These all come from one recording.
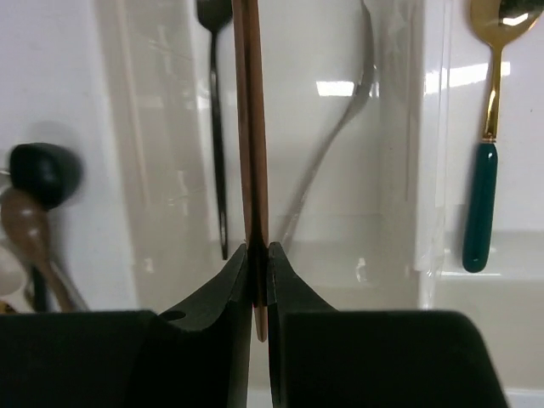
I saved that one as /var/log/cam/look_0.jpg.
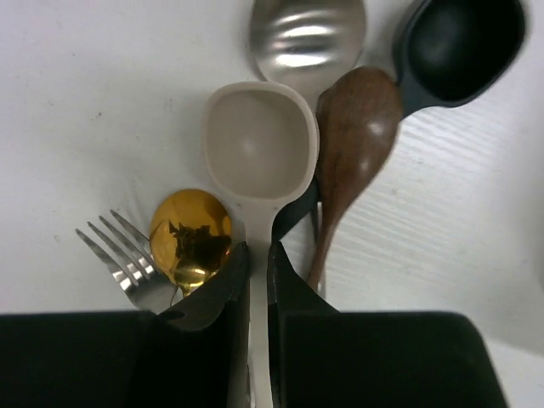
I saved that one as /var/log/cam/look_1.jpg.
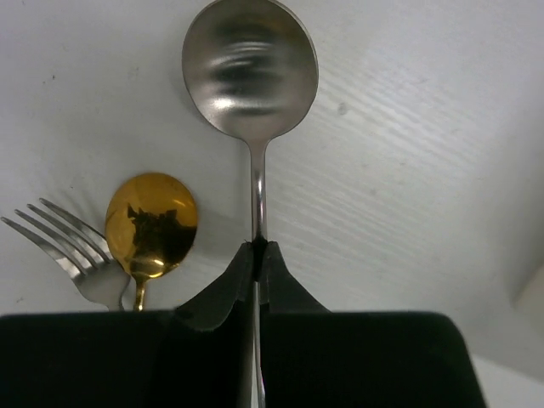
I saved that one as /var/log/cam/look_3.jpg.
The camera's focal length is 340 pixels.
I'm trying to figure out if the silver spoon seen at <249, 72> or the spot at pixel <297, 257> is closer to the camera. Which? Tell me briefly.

Pretty sure it's the silver spoon seen at <249, 72>.

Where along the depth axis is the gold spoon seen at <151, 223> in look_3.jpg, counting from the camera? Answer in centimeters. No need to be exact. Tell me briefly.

That's 15 cm.

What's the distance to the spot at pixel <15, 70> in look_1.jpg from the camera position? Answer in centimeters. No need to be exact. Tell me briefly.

I'd say 15 cm.

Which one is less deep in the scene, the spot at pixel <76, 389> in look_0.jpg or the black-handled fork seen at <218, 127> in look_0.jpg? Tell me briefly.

Should be the spot at pixel <76, 389> in look_0.jpg.

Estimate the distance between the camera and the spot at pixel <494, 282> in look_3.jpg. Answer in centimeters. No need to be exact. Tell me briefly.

About 17 cm.

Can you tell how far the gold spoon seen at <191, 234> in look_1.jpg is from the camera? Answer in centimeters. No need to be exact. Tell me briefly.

16 cm or so.

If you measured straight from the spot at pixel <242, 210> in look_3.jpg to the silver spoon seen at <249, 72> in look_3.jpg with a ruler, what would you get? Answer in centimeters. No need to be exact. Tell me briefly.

Roughly 6 cm.

